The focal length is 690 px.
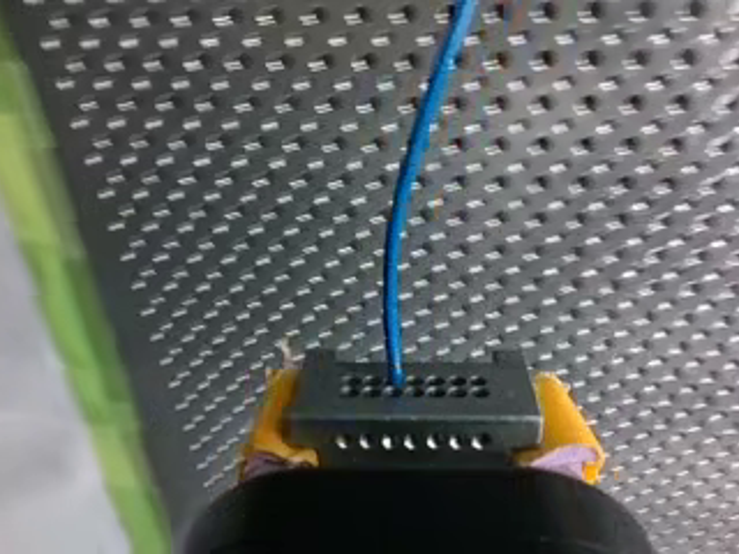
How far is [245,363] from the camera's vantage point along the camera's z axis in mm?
447

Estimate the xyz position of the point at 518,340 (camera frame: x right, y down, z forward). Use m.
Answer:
(0.087, 0.037, 0.400)

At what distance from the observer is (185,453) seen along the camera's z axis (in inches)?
20.04

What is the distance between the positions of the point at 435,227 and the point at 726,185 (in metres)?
0.142

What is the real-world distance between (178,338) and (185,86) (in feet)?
0.543

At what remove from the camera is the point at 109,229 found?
0.403 metres

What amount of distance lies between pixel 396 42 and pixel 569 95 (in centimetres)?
8.2

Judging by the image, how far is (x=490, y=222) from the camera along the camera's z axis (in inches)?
14.20

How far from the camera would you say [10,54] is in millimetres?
351

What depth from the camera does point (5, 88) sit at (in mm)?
362

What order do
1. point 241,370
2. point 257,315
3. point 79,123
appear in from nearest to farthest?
point 79,123
point 257,315
point 241,370

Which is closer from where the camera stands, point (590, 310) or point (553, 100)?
point (553, 100)

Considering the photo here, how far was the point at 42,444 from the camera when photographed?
537mm

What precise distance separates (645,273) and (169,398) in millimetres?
315

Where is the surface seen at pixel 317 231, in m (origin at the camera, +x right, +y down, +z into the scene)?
(-0.028, -0.024, 0.380)

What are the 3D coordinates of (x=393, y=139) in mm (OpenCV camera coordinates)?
(12, -67, 342)

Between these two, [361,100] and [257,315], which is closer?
[361,100]

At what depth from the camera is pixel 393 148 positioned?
1.131ft

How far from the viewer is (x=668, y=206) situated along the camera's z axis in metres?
0.336

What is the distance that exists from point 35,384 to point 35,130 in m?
0.203

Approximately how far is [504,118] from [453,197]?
0.048 m

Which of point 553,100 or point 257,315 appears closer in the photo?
point 553,100

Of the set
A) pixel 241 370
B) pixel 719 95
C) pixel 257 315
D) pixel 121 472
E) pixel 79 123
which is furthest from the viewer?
pixel 121 472
